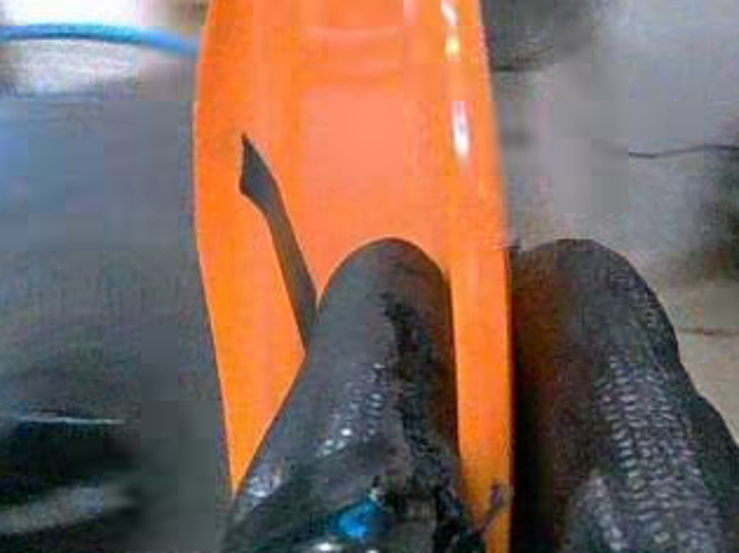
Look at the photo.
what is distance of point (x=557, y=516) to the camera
About 0.064 m
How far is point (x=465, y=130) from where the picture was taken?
About 0.071 m
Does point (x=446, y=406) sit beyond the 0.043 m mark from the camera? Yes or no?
Yes
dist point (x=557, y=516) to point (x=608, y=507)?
About 0.005 m
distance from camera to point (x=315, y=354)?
About 0.073 m
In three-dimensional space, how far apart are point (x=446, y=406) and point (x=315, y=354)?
About 0.011 m
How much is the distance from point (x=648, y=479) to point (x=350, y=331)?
About 0.024 m
